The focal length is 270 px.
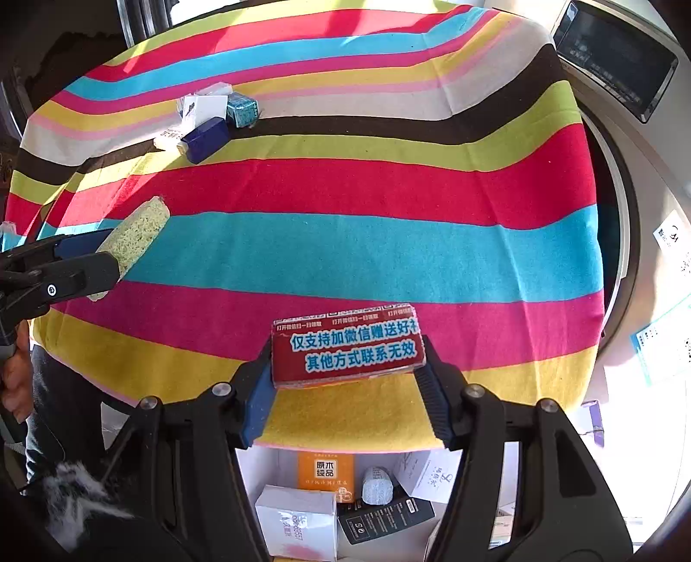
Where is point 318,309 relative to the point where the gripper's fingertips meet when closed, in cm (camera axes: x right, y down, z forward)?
(-2.0, -1.2, 2.1)

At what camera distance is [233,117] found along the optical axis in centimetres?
24.1

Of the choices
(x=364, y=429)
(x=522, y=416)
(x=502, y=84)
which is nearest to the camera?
(x=522, y=416)

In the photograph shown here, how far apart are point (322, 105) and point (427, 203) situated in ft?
0.623

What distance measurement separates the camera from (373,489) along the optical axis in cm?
16.6

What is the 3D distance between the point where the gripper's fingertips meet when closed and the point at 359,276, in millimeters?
45

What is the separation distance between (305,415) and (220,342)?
2.50 inches

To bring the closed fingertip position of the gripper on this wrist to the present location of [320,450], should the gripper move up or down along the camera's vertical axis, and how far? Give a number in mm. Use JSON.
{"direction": "down", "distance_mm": 58}

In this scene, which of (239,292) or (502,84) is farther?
(502,84)

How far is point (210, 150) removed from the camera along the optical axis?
0.736 ft

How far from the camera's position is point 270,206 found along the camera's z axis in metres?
0.189

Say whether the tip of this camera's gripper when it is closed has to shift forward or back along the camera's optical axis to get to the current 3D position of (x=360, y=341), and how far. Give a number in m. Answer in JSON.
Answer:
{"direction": "back", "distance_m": 0.035}

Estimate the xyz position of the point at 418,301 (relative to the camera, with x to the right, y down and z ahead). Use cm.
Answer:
(4.0, 2.0, 15.3)

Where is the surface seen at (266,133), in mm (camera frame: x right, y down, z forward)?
(-89, -141, 245)

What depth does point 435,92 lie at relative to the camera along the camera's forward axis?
0.877ft

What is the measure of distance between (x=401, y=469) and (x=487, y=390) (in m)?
0.175

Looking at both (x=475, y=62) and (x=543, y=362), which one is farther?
(x=475, y=62)

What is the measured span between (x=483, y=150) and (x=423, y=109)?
9.4cm

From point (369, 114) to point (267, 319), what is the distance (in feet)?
0.799

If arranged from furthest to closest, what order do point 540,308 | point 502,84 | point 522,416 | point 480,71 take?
point 480,71
point 502,84
point 540,308
point 522,416

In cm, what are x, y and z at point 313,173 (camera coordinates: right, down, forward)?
(-3.1, -7.8, 20.9)

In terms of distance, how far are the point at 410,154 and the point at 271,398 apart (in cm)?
22.3

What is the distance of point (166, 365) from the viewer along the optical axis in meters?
0.126

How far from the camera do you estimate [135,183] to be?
213mm

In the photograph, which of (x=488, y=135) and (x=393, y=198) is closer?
(x=393, y=198)

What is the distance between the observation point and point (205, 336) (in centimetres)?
13.8

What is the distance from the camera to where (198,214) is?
0.186 m
